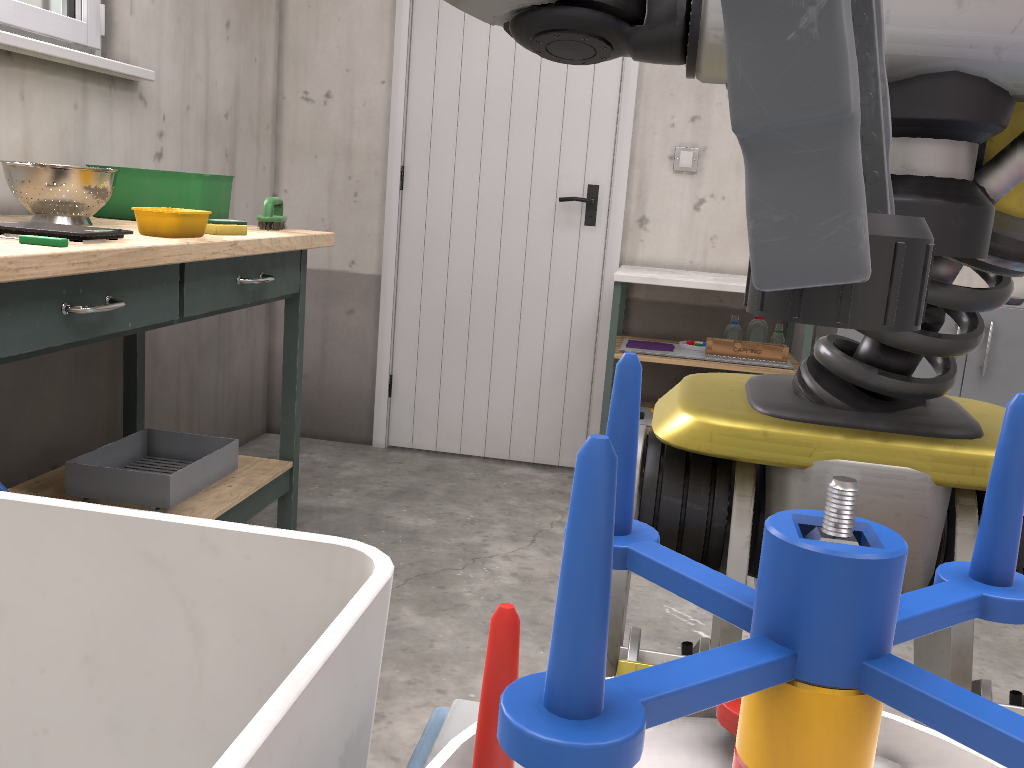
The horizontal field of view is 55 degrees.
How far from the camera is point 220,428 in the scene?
3543 mm

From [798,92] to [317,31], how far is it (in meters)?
3.78

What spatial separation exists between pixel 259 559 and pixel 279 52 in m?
3.58

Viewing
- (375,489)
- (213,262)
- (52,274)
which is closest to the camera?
(52,274)

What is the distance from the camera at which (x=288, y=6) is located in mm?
3652

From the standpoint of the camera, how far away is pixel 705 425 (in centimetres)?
68.1

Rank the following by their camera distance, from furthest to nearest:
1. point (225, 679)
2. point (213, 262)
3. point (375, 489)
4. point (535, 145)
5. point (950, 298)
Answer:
point (535, 145)
point (375, 489)
point (213, 262)
point (950, 298)
point (225, 679)

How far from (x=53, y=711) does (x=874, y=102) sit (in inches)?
17.70

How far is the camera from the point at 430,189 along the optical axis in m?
3.69

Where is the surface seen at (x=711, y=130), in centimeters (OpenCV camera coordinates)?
(70.9, -90.1, 348.6)

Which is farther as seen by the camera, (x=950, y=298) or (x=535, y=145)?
(x=535, y=145)

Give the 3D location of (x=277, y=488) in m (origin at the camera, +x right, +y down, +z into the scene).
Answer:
(-0.635, 0.283, 2.656)

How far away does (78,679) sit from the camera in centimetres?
46.5

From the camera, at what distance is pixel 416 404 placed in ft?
12.61

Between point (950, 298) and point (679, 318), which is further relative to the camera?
point (679, 318)

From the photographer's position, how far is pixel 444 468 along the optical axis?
12.021ft

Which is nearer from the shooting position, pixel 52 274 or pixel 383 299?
pixel 52 274

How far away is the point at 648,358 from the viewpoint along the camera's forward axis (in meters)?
3.17

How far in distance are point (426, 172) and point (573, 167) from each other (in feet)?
1.81

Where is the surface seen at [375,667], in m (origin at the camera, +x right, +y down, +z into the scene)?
(-0.056, 0.117, 0.405)

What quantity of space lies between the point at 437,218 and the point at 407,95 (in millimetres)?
464

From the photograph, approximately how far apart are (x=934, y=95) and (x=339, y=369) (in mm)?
3433

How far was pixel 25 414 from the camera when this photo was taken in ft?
7.98
